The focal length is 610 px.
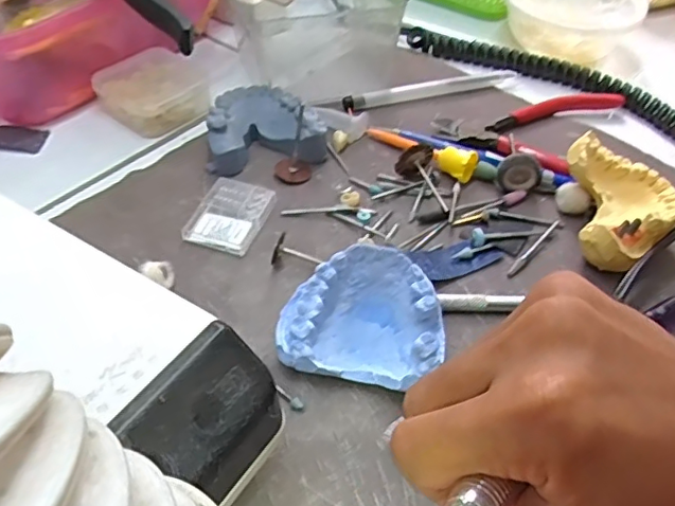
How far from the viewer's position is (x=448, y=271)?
0.305 meters

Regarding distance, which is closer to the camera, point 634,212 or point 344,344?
point 344,344

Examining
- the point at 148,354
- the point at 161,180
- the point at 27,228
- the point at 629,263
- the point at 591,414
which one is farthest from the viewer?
the point at 161,180

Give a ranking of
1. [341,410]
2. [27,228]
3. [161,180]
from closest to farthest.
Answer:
[27,228] → [341,410] → [161,180]

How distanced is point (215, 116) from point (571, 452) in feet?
0.904

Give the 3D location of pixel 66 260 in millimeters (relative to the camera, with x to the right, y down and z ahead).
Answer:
(-94, 3, 221)

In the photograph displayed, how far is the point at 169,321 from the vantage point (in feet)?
0.669

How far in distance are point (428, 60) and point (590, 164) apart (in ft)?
0.561

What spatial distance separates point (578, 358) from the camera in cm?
15.0

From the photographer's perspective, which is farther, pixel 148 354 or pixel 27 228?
pixel 27 228

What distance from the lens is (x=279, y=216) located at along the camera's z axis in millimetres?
335

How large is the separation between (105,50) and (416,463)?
0.347 m

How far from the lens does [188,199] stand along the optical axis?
341 millimetres

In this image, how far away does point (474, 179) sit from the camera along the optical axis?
0.360m

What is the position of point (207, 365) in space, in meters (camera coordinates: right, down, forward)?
(-0.040, 0.035, 0.193)

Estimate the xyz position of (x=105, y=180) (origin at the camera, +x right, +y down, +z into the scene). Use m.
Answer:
(-0.128, -0.040, 0.351)

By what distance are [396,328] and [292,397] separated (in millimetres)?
53

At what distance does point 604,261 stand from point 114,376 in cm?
23.0

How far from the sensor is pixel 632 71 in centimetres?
48.2

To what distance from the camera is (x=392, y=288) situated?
0.885ft

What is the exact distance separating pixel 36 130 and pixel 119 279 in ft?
0.696

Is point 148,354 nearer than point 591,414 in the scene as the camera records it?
No

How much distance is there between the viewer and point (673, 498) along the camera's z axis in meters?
0.152
